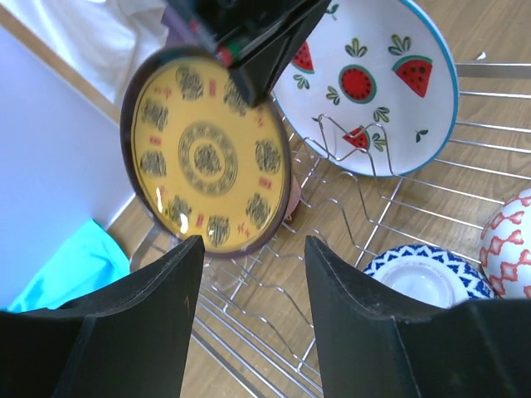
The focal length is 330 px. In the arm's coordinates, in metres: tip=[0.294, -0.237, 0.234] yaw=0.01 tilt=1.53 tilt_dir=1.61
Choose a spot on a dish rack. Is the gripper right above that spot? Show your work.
Dish rack: at (253, 327)
Where the gripper would land: (372, 345)
Offset right in the image ≈ -0.127 m
Offset up in the image ≈ 0.033 m
Image right, in the arm's axes = (cos(yaw), sin(yaw)) = (cos(0.01), sin(0.01)) = (1.000, 0.010)
Image up, in the arm's axes = (-sin(yaw), cos(yaw)) = (-0.010, 1.000)
Move = offset right · image right + offset up · image up = -0.127 · (1.000, 0.010) + 0.033 · (-0.010, 1.000) = (-0.127, 0.032) m
Goal = tip + move = (0.294, -0.237) + (-0.127, 0.032) = (0.167, -0.205) m
Distance to move = √((-0.127)² + 0.032²) = 0.131 m
Lined up (within 0.02 m)? 0.131 ≥ 0.02, so no
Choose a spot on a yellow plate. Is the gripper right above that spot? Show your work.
Yellow plate: at (207, 157)
Where the gripper would land: (372, 345)
Offset right in the image ≈ -0.053 m
Offset up in the image ≈ 0.097 m
Image right, in the arm's axes = (cos(yaw), sin(yaw)) = (cos(0.01), sin(0.01)) = (1.000, 0.010)
Image up, in the arm's axes = (-sin(yaw), cos(yaw)) = (-0.010, 1.000)
Move = offset right · image right + offset up · image up = -0.053 · (1.000, 0.010) + 0.097 · (-0.010, 1.000) = (-0.054, 0.096) m
Goal = tip + move = (0.294, -0.237) + (-0.054, 0.096) = (0.240, -0.141) m
Distance to move = √((-0.054)² + 0.096²) = 0.110 m
Lined up (within 0.02 m)? 0.110 ≥ 0.02, so no
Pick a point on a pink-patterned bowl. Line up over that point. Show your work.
Pink-patterned bowl: at (506, 236)
Where the gripper would land: (372, 345)
Offset right in the image ≈ 0.124 m
Offset up in the image ≈ 0.047 m
Image right, in the arm's axes = (cos(yaw), sin(yaw)) = (cos(0.01), sin(0.01)) = (1.000, 0.010)
Image up, in the arm's axes = (-sin(yaw), cos(yaw)) = (-0.010, 1.000)
Move = offset right · image right + offset up · image up = 0.124 · (1.000, 0.010) + 0.047 · (-0.010, 1.000) = (0.124, 0.048) m
Goal = tip + move = (0.294, -0.237) + (0.124, 0.048) = (0.418, -0.189) m
Distance to move = √(0.124² + 0.048²) = 0.133 m
Lined up before moving (within 0.02 m)? 0.133 ≥ 0.02, so no
